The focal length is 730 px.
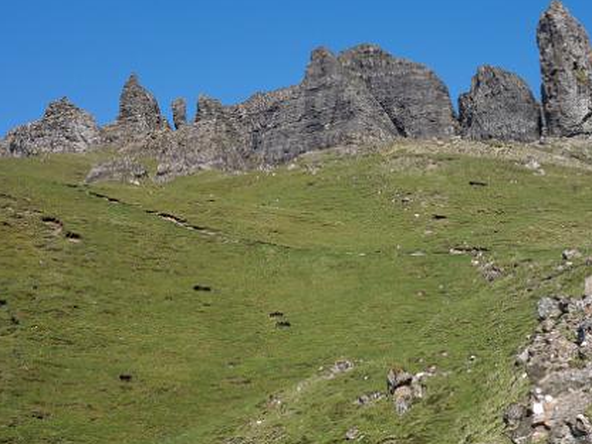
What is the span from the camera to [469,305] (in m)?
76.1

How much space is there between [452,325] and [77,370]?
35223 millimetres

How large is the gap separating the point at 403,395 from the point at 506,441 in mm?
19596

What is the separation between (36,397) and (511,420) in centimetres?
4649

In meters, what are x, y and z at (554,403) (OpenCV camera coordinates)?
(11.07, 7.77, 30.59)

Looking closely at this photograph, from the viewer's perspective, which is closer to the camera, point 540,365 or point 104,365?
point 540,365

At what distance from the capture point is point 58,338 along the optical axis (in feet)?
247

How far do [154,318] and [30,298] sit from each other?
12645 mm

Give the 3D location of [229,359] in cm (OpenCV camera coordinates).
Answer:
(-651, 1388, 7629)

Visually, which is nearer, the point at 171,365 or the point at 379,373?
the point at 379,373

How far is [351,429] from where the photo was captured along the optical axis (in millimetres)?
48788

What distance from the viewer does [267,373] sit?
72.1m

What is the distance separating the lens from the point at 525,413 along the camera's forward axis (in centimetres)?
3096

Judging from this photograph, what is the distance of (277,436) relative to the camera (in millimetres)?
53596

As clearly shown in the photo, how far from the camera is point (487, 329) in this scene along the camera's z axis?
6135 centimetres

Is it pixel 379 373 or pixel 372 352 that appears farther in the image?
pixel 372 352

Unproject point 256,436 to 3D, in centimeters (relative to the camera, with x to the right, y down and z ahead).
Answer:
(-273, 1578, 5575)

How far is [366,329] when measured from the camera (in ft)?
260

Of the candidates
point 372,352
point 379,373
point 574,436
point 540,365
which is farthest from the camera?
point 372,352

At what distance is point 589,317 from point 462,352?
16468 mm

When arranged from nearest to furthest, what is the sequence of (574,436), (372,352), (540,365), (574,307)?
(574,436)
(540,365)
(574,307)
(372,352)

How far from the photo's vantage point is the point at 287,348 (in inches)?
3071

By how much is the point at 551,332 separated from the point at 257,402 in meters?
30.0
